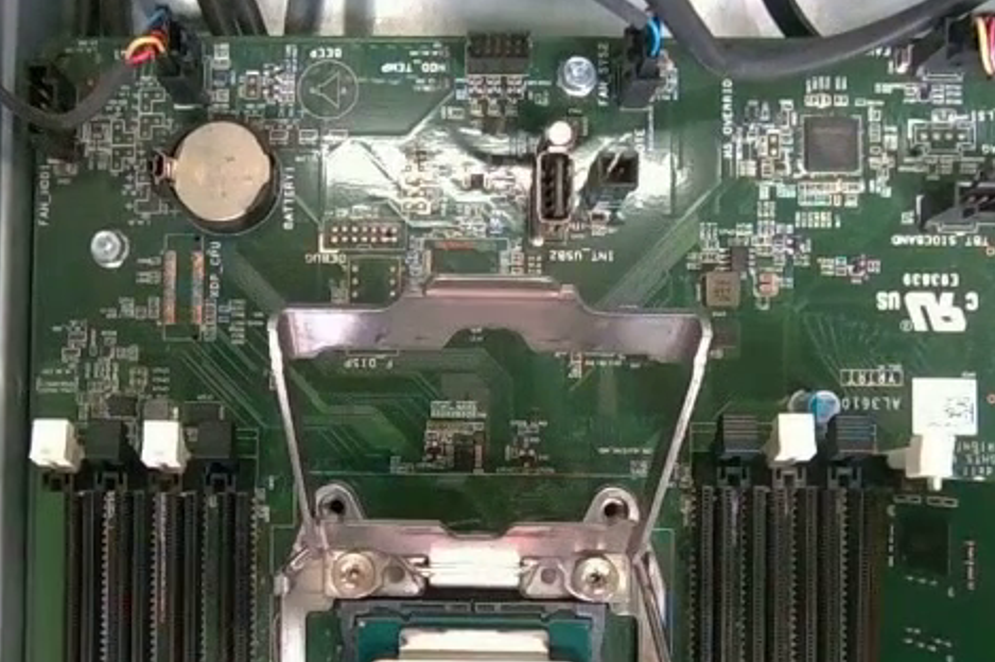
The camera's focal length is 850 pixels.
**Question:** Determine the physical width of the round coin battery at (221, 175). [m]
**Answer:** 0.023 m, roughly.

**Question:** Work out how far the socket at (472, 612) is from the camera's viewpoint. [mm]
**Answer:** Close to 163 mm.

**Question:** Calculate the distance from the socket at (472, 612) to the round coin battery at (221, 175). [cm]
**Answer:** Straight line: 9.8 cm.

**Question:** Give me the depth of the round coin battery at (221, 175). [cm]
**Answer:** Looks like 16.4 cm.

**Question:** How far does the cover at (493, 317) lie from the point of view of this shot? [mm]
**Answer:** I'd estimate 166 mm.

